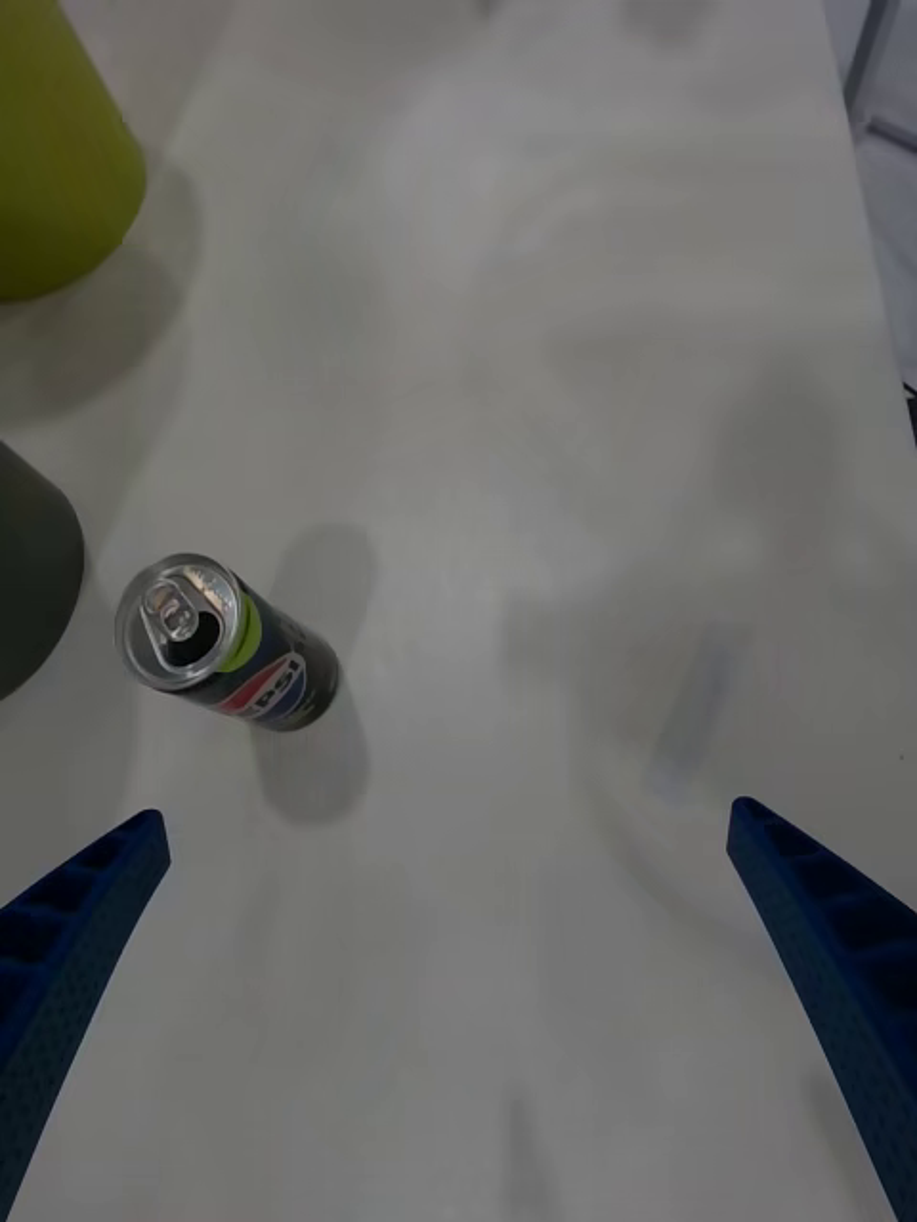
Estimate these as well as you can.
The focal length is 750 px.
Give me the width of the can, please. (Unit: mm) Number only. 47
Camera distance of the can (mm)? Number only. 268
